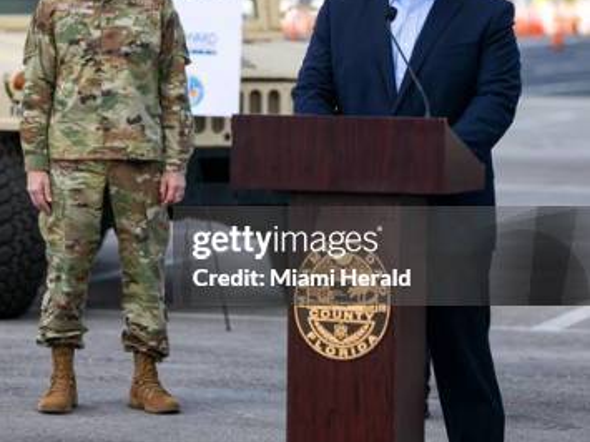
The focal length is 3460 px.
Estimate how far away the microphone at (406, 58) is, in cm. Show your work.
Opposite edges: (387, 7), (426, 117)
Real size across the view ~ 29.7 cm
Apparent size = sqrt((426 - 387)**2 + (117 - 7)**2) = 117 px
Distance from the camera = focal length * real size / apparent size = 3460 * 29.7 / 117 = 878.3 cm
